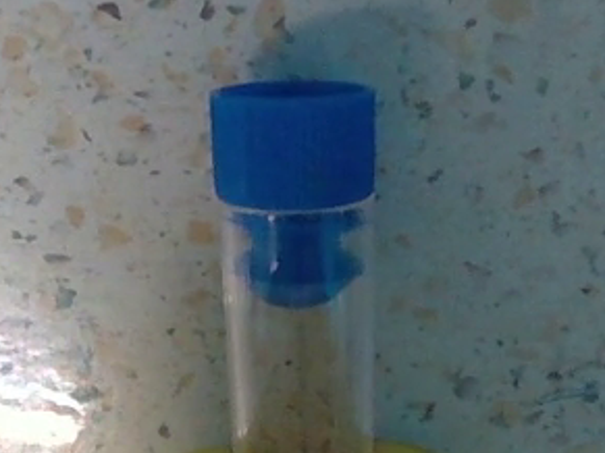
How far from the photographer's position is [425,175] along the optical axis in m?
0.086

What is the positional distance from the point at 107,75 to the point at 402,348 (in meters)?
0.043

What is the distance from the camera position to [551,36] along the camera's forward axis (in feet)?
0.270

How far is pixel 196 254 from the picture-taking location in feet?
0.288

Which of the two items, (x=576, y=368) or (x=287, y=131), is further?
(x=576, y=368)

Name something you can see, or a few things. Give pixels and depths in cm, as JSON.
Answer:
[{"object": "capped tube", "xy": [298, 327], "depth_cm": 8.1}]

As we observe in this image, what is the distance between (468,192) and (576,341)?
2.2cm

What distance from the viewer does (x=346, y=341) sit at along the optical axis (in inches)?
3.27

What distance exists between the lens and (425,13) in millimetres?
81

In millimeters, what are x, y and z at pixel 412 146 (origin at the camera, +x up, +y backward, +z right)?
(8, -85, 12)

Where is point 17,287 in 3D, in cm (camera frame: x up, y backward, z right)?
(-0.7, -8.8, -3.1)

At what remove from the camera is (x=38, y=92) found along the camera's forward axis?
0.083 m

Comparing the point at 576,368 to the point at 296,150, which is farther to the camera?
the point at 576,368

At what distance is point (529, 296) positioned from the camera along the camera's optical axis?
0.296 ft

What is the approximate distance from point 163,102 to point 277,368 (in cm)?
3.0

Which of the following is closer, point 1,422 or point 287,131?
point 287,131

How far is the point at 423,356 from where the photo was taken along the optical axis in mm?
92
